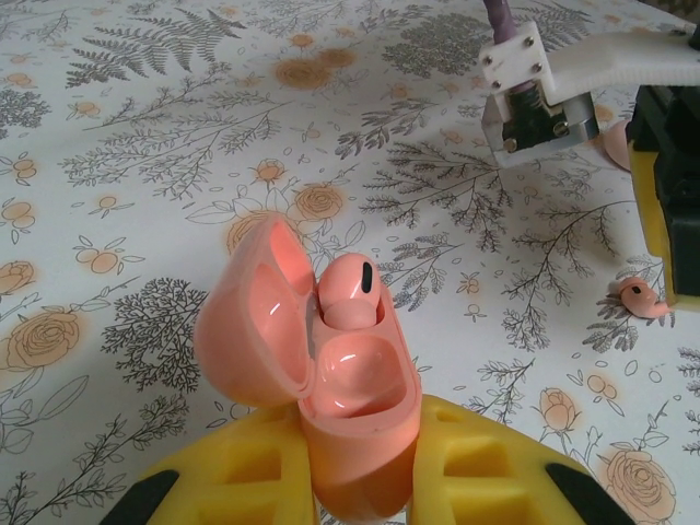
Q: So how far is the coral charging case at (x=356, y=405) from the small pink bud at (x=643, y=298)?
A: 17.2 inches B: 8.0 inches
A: B
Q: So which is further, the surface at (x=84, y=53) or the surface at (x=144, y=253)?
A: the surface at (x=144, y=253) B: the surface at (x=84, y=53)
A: B
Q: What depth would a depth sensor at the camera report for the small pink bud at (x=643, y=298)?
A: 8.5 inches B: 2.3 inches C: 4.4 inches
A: A
